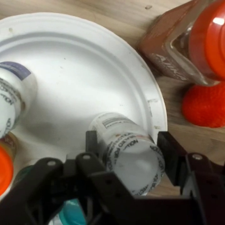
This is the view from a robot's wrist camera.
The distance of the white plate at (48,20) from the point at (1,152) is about 11.1 centimetres.
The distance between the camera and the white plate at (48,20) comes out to 18.0 centimetres.
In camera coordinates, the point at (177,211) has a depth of 9.2 centimetres.
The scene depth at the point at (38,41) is 18.5 centimetres.
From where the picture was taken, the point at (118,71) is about 19.8 centimetres away.
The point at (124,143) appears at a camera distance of 14.7 centimetres.
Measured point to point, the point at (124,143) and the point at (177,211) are 6.1 centimetres apart.
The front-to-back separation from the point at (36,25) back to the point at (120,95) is 4.0 centimetres.
